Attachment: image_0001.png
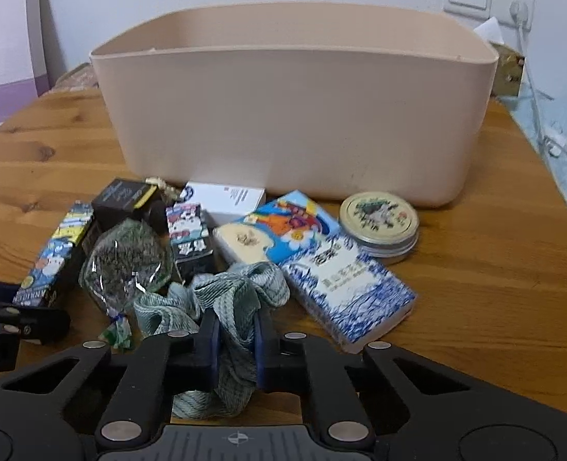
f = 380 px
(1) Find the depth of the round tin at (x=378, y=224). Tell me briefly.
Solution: Approximately 236 millimeters.
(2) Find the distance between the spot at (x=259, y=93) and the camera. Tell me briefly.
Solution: Close to 221 millimeters.
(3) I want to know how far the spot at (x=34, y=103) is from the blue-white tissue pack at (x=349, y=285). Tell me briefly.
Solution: Estimated: 609 millimeters.
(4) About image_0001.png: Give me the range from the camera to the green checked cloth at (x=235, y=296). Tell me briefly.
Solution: 134 millimeters.
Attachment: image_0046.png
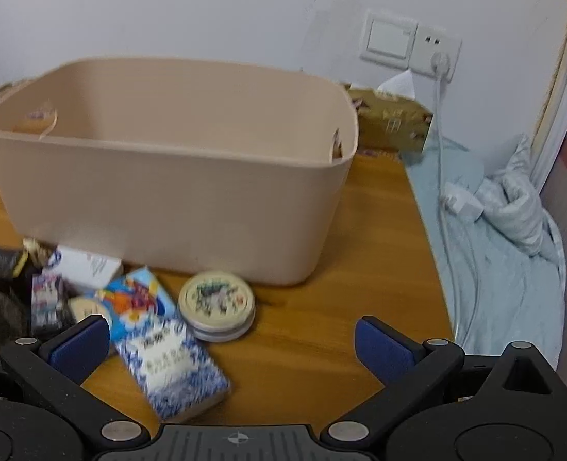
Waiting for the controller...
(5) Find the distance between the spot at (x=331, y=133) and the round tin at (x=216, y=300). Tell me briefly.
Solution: Around 200 millimeters, point to point.
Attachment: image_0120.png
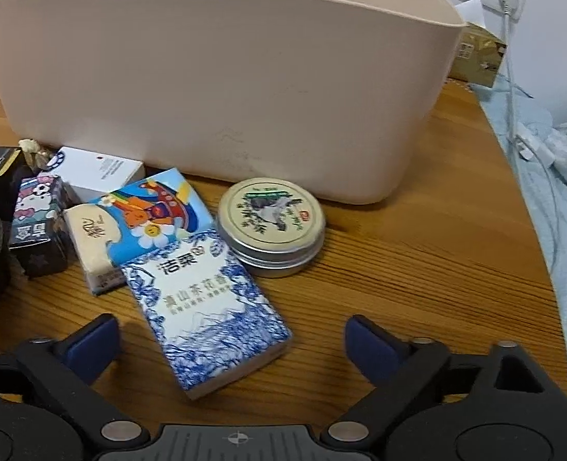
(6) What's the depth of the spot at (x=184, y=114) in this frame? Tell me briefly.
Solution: 182 millimeters or so.
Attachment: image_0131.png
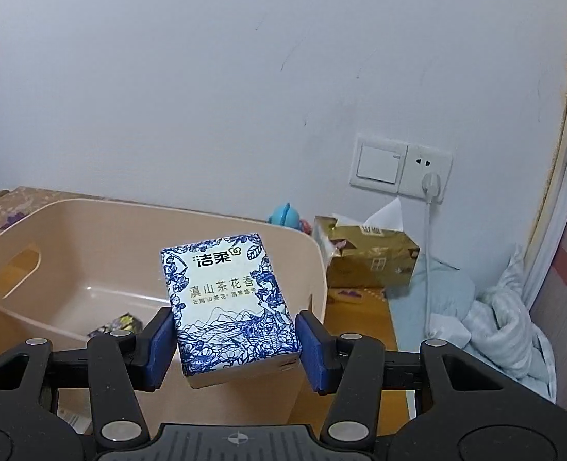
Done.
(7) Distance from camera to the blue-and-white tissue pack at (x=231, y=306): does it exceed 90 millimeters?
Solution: Yes
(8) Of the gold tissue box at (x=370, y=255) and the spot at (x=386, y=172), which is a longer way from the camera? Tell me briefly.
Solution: The spot at (x=386, y=172) is the more distant one.
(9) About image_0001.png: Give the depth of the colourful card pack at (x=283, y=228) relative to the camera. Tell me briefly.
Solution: About 231 millimeters from the camera.
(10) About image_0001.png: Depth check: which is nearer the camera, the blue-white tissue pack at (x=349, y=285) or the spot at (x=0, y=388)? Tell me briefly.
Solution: The closer one is the spot at (x=0, y=388).
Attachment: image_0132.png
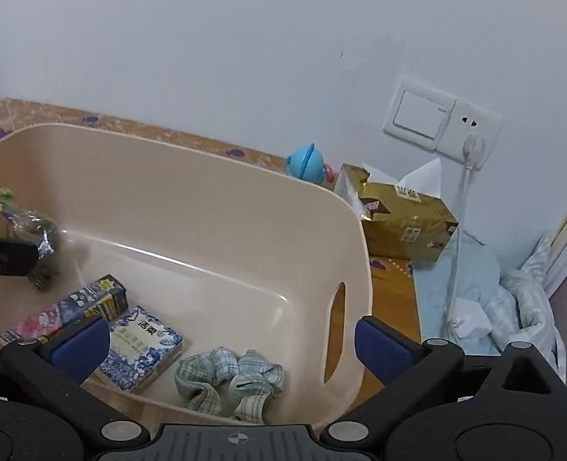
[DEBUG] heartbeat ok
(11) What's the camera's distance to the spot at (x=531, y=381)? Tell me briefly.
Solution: Looks like 75 millimeters.
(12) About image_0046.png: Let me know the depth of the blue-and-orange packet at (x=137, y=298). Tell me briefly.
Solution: About 246 millimeters from the camera.
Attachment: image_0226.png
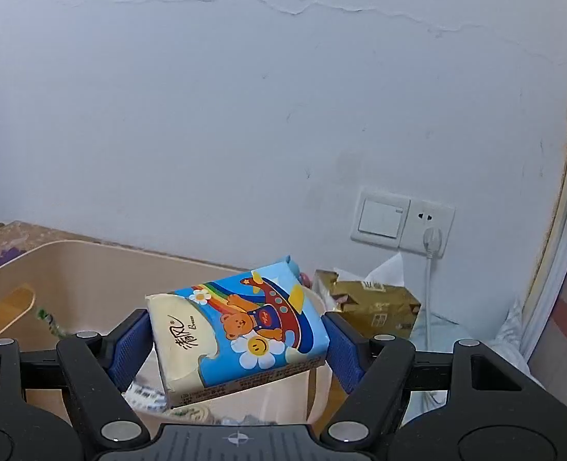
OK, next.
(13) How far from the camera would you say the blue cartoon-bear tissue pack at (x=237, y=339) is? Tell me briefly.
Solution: Estimated at 124 millimeters.
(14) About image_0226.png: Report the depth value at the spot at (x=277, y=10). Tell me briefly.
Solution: Close to 545 millimeters.
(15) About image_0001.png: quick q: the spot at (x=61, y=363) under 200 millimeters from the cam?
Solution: Yes
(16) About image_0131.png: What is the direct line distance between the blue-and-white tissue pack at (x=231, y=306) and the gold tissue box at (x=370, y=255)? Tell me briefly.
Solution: 388 millimeters
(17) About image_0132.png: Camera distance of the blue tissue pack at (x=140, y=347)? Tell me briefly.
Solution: Maybe 254 millimeters.
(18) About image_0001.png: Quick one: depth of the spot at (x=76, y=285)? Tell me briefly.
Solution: About 222 millimeters.
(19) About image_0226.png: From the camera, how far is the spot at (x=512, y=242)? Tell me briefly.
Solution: 631 millimeters, roughly.
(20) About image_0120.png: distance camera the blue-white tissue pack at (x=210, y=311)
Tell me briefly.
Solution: About 144 millimeters.
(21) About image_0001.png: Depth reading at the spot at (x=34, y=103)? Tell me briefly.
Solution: 526 millimeters or so.
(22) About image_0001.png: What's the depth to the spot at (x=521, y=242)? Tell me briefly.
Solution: Estimated at 249 millimeters.
